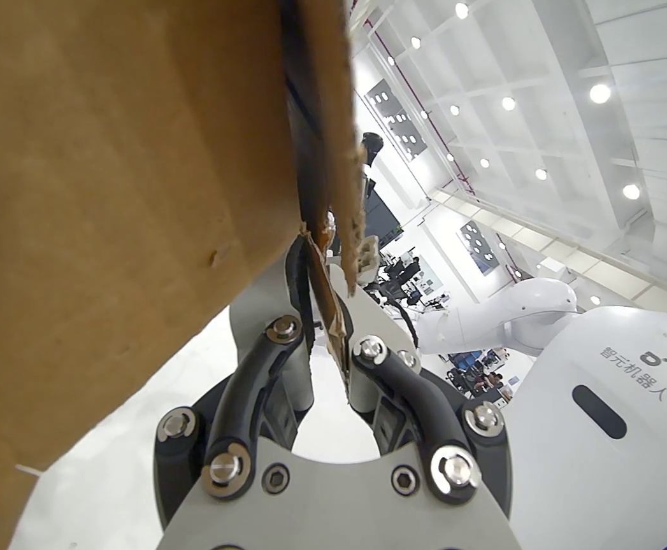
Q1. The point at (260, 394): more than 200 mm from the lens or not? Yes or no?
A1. No.

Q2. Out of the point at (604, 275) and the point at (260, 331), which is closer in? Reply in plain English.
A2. I'd say the point at (260, 331).

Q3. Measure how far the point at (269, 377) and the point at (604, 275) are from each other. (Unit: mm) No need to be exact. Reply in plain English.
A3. Roughly 7336 mm in a straight line.

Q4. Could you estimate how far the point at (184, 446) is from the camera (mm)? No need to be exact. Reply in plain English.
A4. 68 mm.

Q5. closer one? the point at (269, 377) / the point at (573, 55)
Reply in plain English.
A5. I'd say the point at (269, 377).

